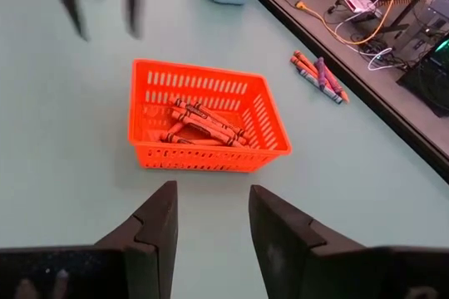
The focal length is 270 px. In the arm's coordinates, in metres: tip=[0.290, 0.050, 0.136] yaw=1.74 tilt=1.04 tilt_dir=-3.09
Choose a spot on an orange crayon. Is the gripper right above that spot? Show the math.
Orange crayon: at (208, 131)
Spot straight below the gripper: (170, 278)
Gap right in the picture: about 0.032 m
Gap up in the picture: about 0.146 m
Picture right, in the arm's axes = (cos(yaw), sin(yaw)) = (cos(1.74), sin(1.74)) = (-0.168, 0.986)
Picture up, in the arm's axes = (-sin(yaw), cos(yaw)) = (-0.986, -0.168)
Move = gap right * picture right + gap up * picture up = 0.032 * (-0.168, 0.986) + 0.146 * (-0.986, -0.168) = (-0.149, 0.007) m
Goal = tip + move = (0.290, 0.050) + (-0.149, 0.007) = (0.141, 0.057) m
Length of the move = sqrt((-0.149)^2 + 0.007^2) = 0.149 m
Lined up (within 0.02 m)? 0.149 >= 0.02, so no
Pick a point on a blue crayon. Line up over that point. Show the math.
Blue crayon: at (309, 78)
Spot straight below the gripper: (170, 278)
Gap right in the picture: about 0.205 m
Gap up in the picture: about 0.300 m
Picture right, in the arm's axes = (cos(yaw), sin(yaw)) = (cos(1.74), sin(1.74)) = (-0.168, 0.986)
Picture up, in the arm's axes = (-sin(yaw), cos(yaw)) = (-0.986, -0.168)
Move = gap right * picture right + gap up * picture up = 0.205 * (-0.168, 0.986) + 0.300 * (-0.986, -0.168) = (-0.330, 0.152) m
Goal = tip + move = (0.290, 0.050) + (-0.330, 0.152) = (-0.040, 0.202) m
Length of the move = sqrt((-0.330)^2 + 0.152^2) = 0.363 m
Lined up already (within 0.02 m)? 0.363 >= 0.02, so no
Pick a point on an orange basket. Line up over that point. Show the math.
Orange basket: at (232, 92)
Spot straight below the gripper: (170, 278)
Gap right in the picture: about 0.059 m
Gap up in the picture: about 0.199 m
Picture right, in the arm's axes = (cos(yaw), sin(yaw)) = (cos(1.74), sin(1.74)) = (-0.168, 0.986)
Picture up, in the arm's axes = (-sin(yaw), cos(yaw)) = (-0.986, -0.168)
Move = gap right * picture right + gap up * picture up = 0.059 * (-0.168, 0.986) + 0.199 * (-0.986, -0.168) = (-0.206, 0.025) m
Goal = tip + move = (0.290, 0.050) + (-0.206, 0.025) = (0.084, 0.075) m
Length of the move = sqrt((-0.206)^2 + 0.025^2) = 0.208 m
Lined up already (within 0.02 m)? 0.208 >= 0.02, so no
